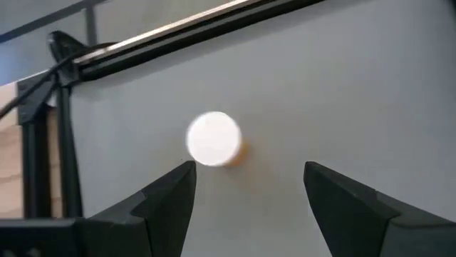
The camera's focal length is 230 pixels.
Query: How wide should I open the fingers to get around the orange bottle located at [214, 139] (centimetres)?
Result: 4.7 centimetres
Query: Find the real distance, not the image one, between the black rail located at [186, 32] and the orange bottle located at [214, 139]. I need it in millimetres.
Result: 155 millimetres
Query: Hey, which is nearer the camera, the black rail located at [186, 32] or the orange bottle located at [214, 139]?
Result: the orange bottle
